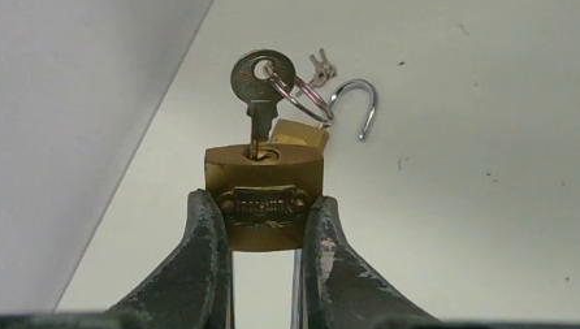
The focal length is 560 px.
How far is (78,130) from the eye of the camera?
739mm

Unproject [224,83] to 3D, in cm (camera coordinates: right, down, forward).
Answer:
(-8.3, -10.2, 70.2)

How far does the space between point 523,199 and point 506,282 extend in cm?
6.4

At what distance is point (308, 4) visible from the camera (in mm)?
652

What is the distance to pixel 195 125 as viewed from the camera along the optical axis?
710mm

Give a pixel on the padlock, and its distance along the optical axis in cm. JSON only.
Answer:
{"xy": [264, 171], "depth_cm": 13.7}

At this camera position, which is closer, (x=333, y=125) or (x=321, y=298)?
(x=321, y=298)

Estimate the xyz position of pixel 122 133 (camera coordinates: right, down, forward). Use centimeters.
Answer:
(-23.4, -4.4, 78.1)

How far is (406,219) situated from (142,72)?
45.6 cm

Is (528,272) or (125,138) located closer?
(528,272)

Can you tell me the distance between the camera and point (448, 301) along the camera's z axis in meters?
0.439

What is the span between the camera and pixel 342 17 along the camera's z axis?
612mm

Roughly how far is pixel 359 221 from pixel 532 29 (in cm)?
22.1

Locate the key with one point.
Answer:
[259, 82]

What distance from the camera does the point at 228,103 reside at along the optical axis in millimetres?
683

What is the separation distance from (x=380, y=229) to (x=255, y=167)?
1.228ft

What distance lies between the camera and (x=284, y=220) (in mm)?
132

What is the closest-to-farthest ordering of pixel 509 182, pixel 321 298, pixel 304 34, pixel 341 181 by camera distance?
1. pixel 321 298
2. pixel 509 182
3. pixel 341 181
4. pixel 304 34

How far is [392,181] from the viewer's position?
0.504m
